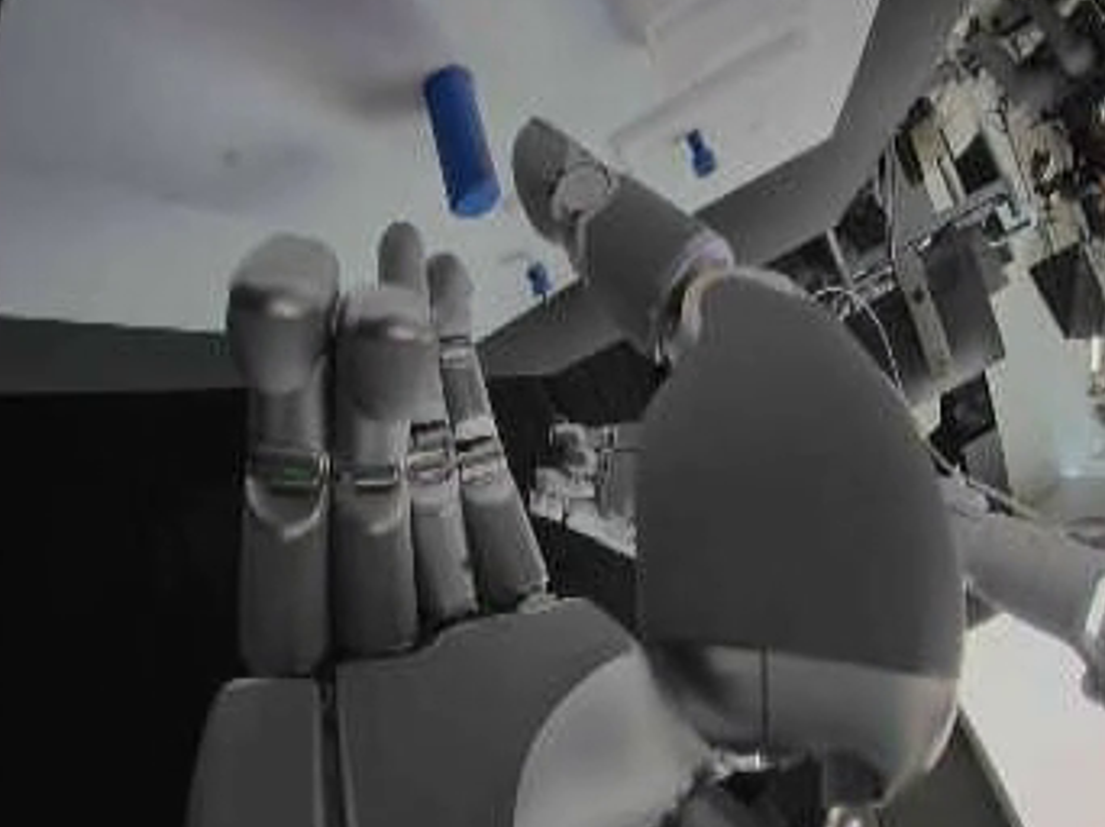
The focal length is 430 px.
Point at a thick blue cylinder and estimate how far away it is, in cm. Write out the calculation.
Position in the image: (453, 98)
Opposite edges: (443, 72), (479, 216)
Apparent span = sqrt((479 - 443)^2 + (216 - 72)^2) = 148 px
True span ≈ 4.3 cm
Distance = focal length * true span / apparent span = 430 * 4.3 / 148 = 12.5 cm
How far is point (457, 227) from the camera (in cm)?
23.4
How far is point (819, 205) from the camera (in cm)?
50.2
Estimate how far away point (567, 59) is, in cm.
15.5
